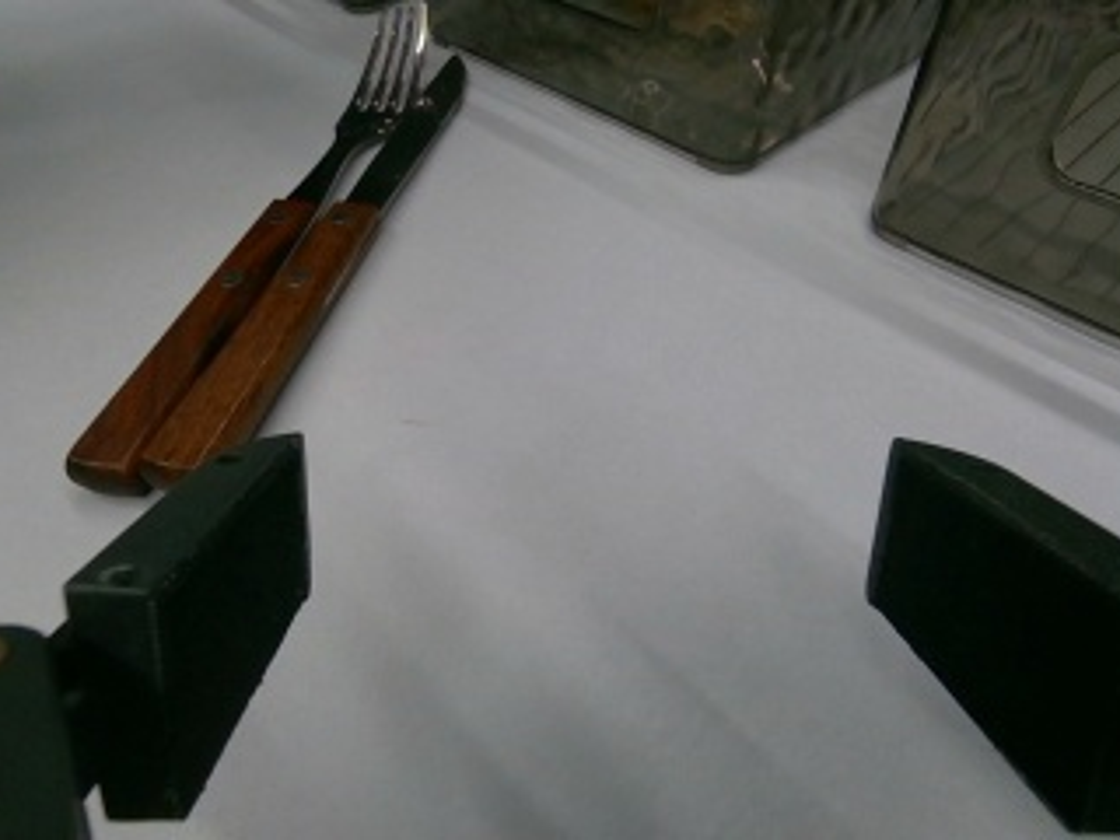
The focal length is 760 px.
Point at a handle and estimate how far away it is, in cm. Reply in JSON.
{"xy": [218, 414], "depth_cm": 15.6}
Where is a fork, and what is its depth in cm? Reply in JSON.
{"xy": [103, 453], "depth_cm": 15.2}
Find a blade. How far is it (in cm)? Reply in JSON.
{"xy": [425, 120], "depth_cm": 24.6}
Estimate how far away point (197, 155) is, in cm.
24.7
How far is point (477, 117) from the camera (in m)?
0.255
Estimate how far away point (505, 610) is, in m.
0.137
